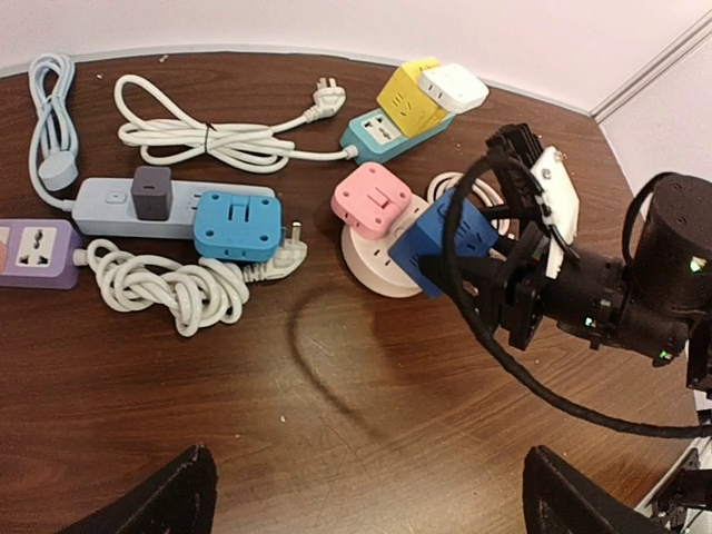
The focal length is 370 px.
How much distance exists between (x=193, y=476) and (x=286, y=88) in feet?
1.354

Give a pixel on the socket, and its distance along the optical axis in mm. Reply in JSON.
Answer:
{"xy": [378, 273], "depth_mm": 312}

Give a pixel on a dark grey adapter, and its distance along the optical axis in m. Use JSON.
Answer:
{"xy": [150, 189], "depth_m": 0.234}

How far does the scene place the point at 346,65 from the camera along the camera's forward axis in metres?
0.435

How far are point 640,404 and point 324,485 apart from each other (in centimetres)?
48.3

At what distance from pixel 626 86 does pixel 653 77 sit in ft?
0.225

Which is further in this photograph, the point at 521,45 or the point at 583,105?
the point at 583,105

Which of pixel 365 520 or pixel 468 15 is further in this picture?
pixel 468 15

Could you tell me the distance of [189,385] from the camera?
0.858 feet

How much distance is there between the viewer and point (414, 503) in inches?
11.42

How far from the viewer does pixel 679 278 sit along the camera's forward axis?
0.491 feet

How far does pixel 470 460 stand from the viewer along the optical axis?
322 mm

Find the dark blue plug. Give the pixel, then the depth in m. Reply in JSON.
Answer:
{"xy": [426, 241], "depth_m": 0.279}

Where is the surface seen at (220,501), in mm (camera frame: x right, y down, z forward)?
(-111, 171, 239)

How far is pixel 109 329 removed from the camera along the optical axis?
25.0cm

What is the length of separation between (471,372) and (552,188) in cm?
21.4

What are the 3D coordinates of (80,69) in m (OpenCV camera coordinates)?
(-0.333, -0.244, 0.302)

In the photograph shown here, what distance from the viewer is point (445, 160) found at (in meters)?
0.435

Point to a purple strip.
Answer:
(33, 250)

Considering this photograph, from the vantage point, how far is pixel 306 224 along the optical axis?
0.342 meters

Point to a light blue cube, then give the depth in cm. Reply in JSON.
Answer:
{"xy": [233, 223], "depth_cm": 26.1}

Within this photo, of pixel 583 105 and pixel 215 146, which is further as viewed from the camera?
pixel 583 105

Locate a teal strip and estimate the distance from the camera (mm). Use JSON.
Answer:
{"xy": [373, 136], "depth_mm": 366}
